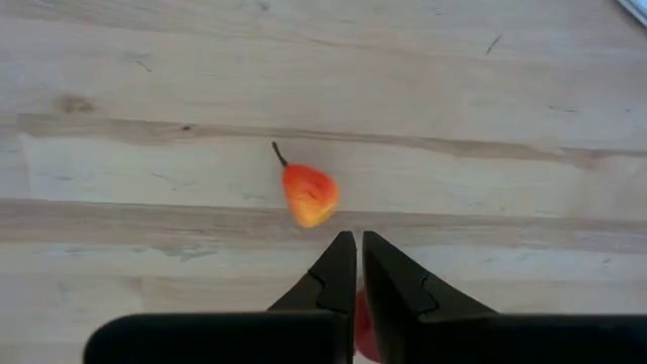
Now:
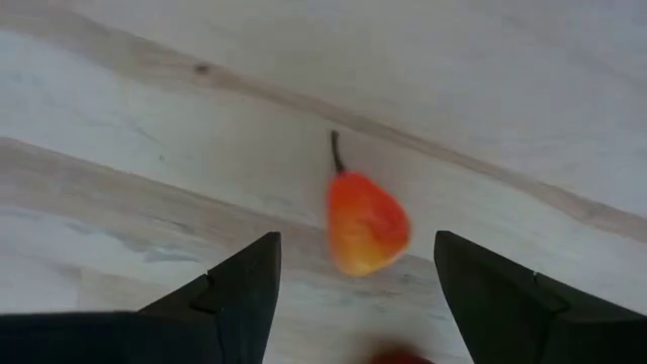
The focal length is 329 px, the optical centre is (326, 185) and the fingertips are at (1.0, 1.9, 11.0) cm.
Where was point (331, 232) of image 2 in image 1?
[288, 203]
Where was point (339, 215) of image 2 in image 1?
[290, 191]
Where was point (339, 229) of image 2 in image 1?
[292, 199]
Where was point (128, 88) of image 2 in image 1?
[144, 151]
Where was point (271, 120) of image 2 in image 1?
[236, 147]
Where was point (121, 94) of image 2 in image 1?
[140, 156]
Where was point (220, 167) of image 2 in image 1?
[213, 184]
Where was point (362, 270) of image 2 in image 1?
[312, 220]
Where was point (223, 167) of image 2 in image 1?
[215, 184]
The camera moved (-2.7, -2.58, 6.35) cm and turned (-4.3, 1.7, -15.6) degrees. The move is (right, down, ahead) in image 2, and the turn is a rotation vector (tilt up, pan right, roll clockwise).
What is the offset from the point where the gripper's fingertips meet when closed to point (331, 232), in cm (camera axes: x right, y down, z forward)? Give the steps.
Match in image 1: (288, 203)
Lens distortion: small
Without the rotation = (288, 203) rotated by (4.3, -1.7, 15.6) degrees = (278, 166)
Parallax in y = 166 - 232 = -66 px
Pixels from centre = 166 - 185 = -19 px
Depth = (focal length * move down - pixels from centre * move ahead) / parallax = (329 * (-2.58) - (-19) * 6.35) / (-66) = (-848.82 - (-120.65)) / (-66) = -728.17 / (-66) = 11.0 cm
Right of the camera = (x - centre x) * depth / focal length = (331 - 326) * 11.0 / 329 = 0.2 cm
Down from the camera = (y - centre y) * depth / focal length = (232 - 185) * 11.0 / 329 = 1.6 cm
Offset = (right, down, depth) - fingertips = (0.2, 1.6, 11.0) - (1.0, 1.9, 11.0) = (-0.8, -0.3, 0.0) cm
Between the fingers? yes
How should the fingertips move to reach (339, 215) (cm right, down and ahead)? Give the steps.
Match in image 1: (290, 191)
Lens distortion: small
Without the rotation = (290, 191) rotated by (4.3, -1.7, 15.6) degrees = (283, 155)
Parallax in y = 155 - 215 = -60 px
Pixels from centre = 155 - 185 = -30 px
Depth = (focal length * move down - pixels from centre * move ahead) / parallax = (329 * (-2.58) - (-30) * 6.35) / (-60) = (-848.82 - (-190.5)) / (-60) = -658.32 / (-60) = 11.0 cm
Right of the camera = (x - centre x) * depth / focal length = (339 - 326) * 11.0 / 329 = 0.4 cm
Down from the camera = (y - centre y) * depth / focal length = (215 - 185) * 11.0 / 329 = 1.0 cm
Offset = (right, down, depth) - fingertips = (0.4, 1.0, 11.0) - (1.0, 1.9, 11.0) = (-0.6, -0.9, 0.0) cm
Between the fingers? yes
